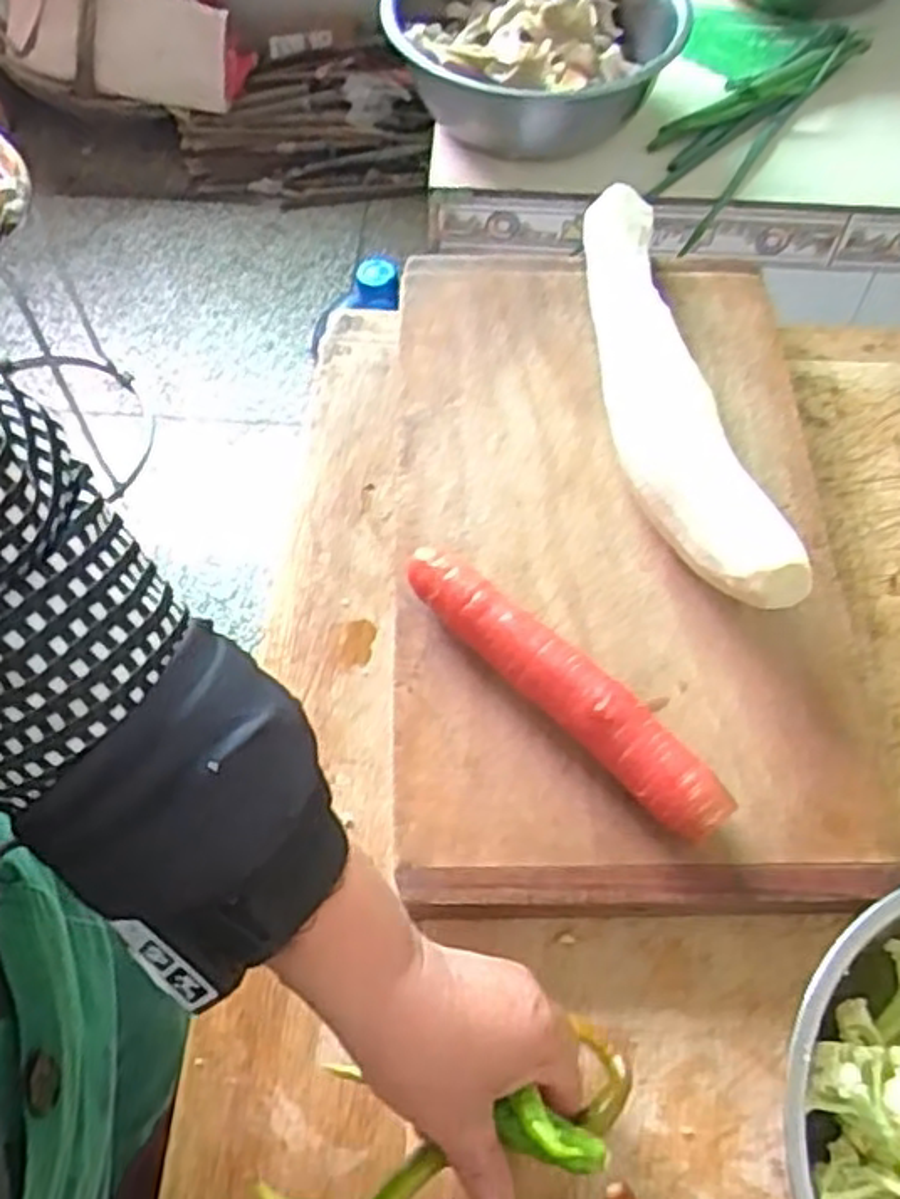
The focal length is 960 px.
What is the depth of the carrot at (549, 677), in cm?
47.1
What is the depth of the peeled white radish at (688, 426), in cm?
54.6
